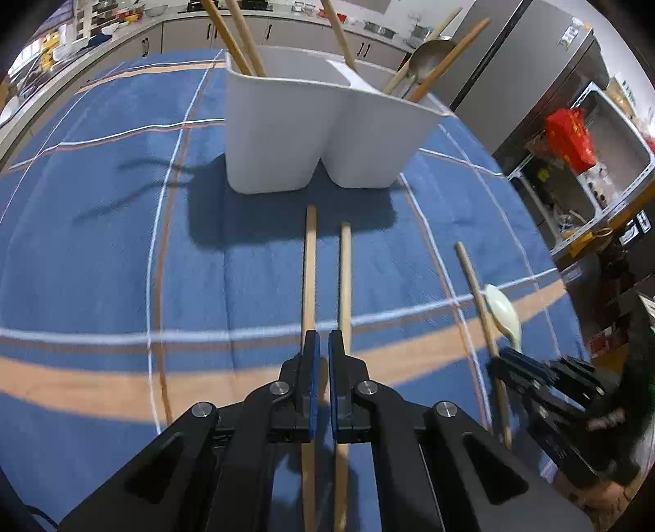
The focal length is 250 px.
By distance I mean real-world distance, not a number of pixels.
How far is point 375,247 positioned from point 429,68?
0.542 ft

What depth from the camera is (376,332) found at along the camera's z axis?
0.156 metres

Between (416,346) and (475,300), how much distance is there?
8.5 cm

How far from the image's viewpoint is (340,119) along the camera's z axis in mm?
132

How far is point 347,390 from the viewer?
78mm

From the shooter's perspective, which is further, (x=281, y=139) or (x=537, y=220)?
(x=537, y=220)

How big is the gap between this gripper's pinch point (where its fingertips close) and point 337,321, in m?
0.022

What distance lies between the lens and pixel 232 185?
0.165m

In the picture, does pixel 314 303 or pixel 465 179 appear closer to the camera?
pixel 314 303

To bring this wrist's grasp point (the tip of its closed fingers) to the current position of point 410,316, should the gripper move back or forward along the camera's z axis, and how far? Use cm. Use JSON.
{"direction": "forward", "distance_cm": 3.8}

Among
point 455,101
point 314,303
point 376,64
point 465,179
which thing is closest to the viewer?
point 314,303

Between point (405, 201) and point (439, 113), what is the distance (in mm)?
96

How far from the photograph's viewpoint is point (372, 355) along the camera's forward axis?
0.148 m

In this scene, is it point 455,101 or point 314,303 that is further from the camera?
point 455,101

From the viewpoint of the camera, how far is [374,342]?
152 mm

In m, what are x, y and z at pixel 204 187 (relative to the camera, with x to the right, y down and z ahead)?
(-0.090, -0.063, 0.163)

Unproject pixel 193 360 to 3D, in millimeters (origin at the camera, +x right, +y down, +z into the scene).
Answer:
(-70, 47, 115)

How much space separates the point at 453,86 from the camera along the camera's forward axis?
1.214 m

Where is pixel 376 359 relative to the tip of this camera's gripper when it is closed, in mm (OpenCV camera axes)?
(31, 19, 17)

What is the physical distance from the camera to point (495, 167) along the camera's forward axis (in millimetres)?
378

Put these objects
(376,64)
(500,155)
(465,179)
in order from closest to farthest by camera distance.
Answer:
(465,179) < (500,155) < (376,64)

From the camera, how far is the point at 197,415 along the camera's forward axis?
0.062 m

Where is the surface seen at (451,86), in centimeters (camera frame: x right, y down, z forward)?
(86.9, -129.4, 122.7)

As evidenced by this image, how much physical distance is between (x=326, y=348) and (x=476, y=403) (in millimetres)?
132

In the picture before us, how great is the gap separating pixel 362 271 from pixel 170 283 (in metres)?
0.124

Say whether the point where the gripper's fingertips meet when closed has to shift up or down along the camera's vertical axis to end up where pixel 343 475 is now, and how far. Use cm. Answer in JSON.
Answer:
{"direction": "down", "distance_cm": 7.9}

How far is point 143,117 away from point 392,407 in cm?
32.3
